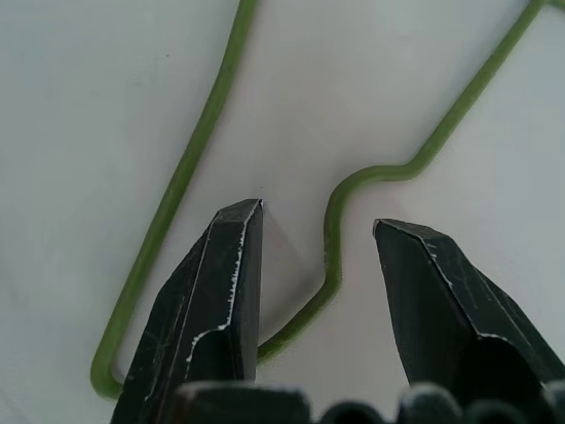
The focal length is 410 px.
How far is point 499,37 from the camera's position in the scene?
0.429ft

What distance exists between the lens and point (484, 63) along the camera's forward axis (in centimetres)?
12.9

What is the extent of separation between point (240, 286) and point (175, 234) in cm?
4.6

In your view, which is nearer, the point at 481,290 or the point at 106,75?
the point at 481,290

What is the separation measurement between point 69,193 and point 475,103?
0.403 feet

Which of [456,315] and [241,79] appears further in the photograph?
[241,79]

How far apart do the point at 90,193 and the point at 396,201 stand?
84mm

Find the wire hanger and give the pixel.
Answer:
[201, 140]

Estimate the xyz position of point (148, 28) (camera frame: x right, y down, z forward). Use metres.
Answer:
(-0.037, -0.050, 0.110)

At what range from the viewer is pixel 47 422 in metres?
0.10

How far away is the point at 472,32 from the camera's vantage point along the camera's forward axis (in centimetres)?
12.8

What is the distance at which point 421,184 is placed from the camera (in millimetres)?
122

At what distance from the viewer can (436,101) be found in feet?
0.41

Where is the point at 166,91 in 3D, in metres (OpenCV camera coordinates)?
(-0.032, -0.033, 0.110)

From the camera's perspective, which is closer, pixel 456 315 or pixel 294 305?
pixel 456 315

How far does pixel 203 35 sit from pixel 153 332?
0.274 feet

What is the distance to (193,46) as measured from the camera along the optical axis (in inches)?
4.37

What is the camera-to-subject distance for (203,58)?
0.11 meters
